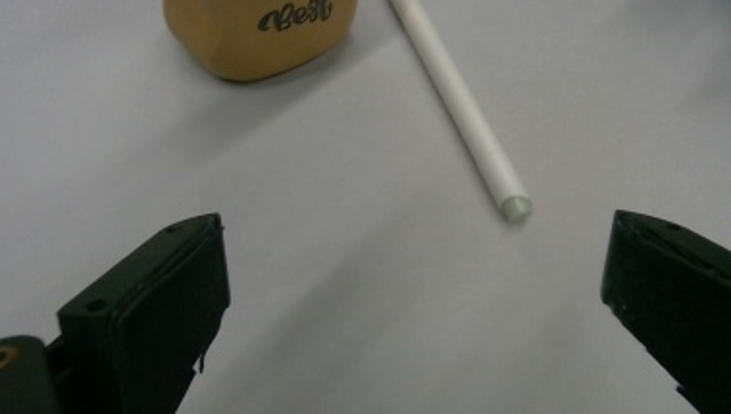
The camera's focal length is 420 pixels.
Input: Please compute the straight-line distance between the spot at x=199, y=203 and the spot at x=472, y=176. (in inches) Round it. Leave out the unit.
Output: 4
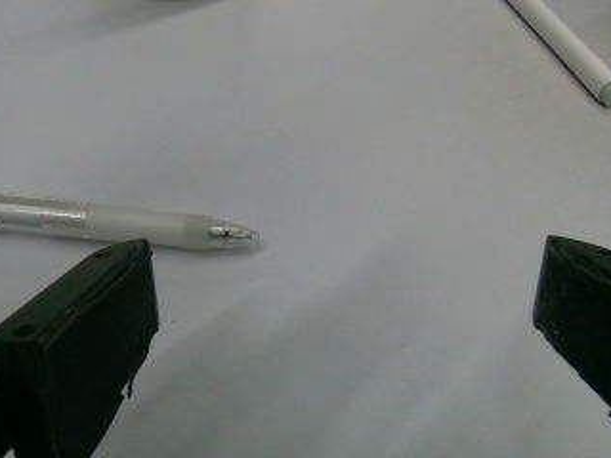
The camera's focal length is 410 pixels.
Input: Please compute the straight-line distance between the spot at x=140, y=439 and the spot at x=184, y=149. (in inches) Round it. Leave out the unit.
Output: 4
